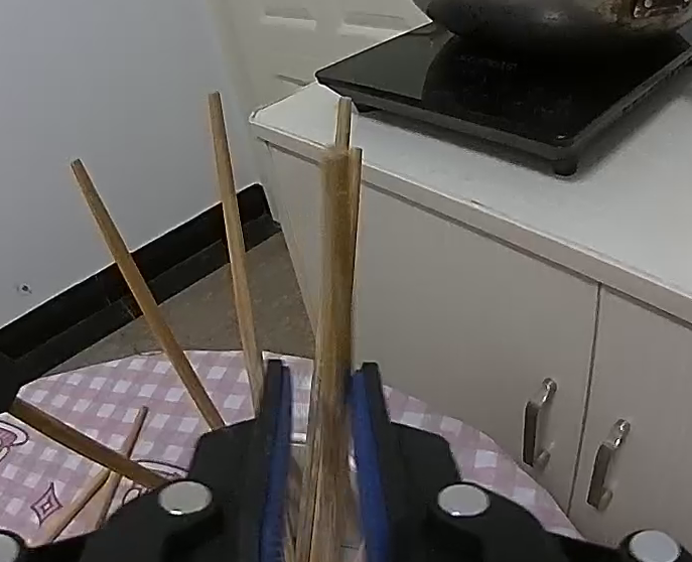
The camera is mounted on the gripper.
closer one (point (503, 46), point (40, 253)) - point (503, 46)
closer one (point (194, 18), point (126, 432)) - point (126, 432)
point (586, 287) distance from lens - 374 mm
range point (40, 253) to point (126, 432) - 1377 mm
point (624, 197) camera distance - 393 mm
